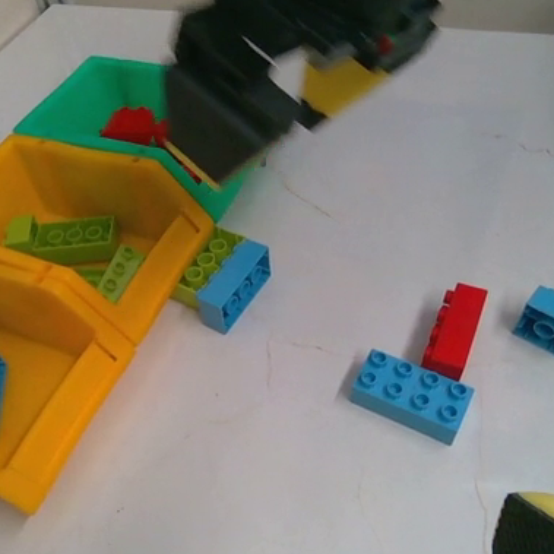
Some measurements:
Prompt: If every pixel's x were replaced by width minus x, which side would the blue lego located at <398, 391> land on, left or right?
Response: Left

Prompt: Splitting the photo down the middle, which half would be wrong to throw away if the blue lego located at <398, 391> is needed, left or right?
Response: Right

